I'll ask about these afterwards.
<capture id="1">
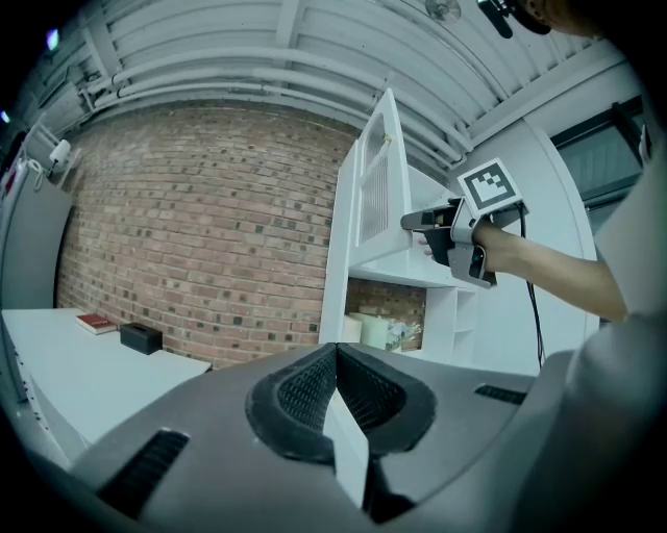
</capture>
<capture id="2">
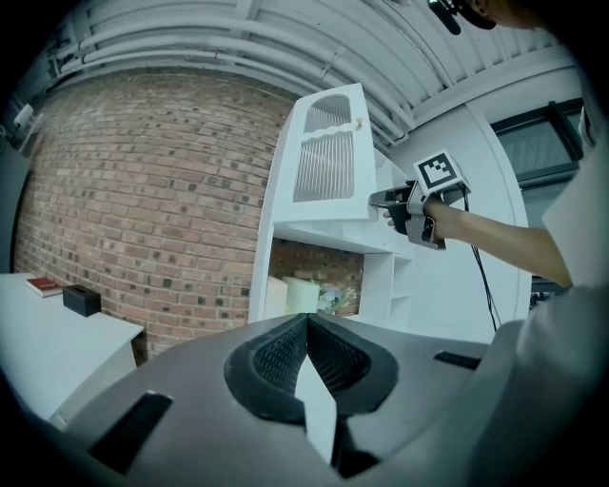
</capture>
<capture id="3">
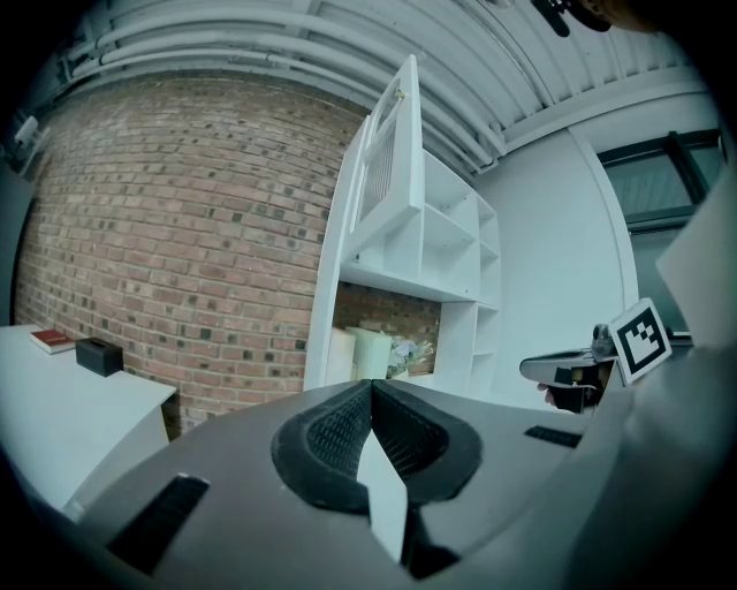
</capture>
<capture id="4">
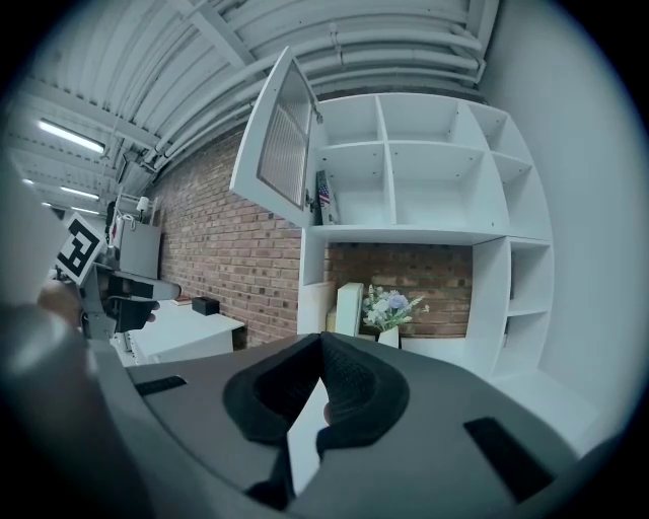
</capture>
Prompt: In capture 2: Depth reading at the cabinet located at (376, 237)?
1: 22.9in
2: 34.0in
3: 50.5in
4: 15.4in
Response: 2

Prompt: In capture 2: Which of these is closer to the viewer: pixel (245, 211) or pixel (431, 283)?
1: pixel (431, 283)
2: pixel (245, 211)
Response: 2

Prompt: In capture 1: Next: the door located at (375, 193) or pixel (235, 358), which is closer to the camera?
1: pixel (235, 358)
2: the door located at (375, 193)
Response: 2

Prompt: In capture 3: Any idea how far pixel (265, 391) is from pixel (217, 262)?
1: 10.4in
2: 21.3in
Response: 2

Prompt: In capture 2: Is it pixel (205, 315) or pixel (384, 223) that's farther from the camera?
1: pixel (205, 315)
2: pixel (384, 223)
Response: 2

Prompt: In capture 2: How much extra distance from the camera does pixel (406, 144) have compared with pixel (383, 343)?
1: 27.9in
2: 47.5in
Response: 2

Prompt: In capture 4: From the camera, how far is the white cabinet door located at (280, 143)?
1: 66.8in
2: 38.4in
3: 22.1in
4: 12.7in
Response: 4

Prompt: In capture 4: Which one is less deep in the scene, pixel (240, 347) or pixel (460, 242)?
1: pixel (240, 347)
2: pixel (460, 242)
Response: 2

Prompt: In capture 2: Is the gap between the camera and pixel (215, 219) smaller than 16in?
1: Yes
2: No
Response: 2

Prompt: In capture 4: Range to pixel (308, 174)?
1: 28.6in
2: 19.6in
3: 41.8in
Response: 2

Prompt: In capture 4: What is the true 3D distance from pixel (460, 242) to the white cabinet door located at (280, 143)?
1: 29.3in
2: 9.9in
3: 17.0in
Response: 1

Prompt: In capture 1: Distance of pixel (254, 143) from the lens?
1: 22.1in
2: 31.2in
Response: 2

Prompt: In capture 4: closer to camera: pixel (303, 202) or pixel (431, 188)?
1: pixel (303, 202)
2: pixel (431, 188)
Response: 1

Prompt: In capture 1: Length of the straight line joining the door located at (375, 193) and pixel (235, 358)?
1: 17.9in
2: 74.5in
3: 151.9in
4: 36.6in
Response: 4

